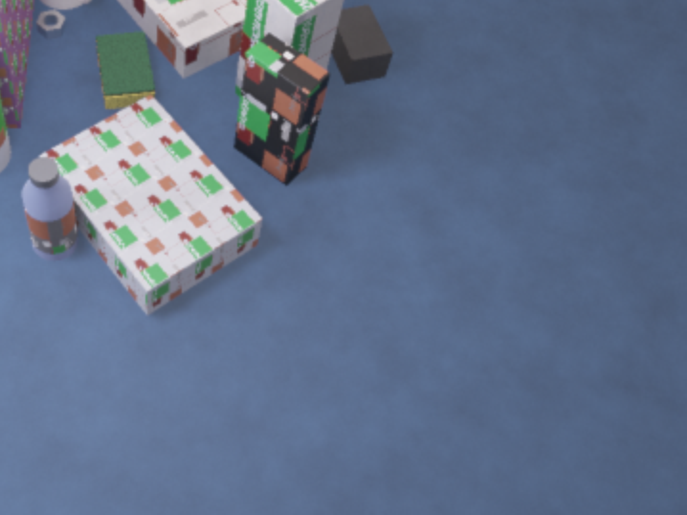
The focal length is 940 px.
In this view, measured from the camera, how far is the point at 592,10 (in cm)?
134.7

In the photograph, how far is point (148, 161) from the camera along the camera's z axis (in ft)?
3.391

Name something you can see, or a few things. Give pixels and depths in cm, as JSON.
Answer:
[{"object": "box", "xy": [280, 108], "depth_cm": 101.9}, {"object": "sponge", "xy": [125, 69], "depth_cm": 112.5}]

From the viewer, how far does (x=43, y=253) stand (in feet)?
3.294

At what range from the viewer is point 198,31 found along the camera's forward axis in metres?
1.139

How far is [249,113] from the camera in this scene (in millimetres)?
1062

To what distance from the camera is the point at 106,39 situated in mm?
1143

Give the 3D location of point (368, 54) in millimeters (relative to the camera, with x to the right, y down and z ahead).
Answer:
(28, -249, 1180)

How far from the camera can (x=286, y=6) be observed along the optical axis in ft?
3.259

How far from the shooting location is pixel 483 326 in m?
1.073

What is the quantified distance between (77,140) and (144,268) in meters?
0.182

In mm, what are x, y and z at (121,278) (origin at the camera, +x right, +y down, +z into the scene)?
(-241, 23, 1008)
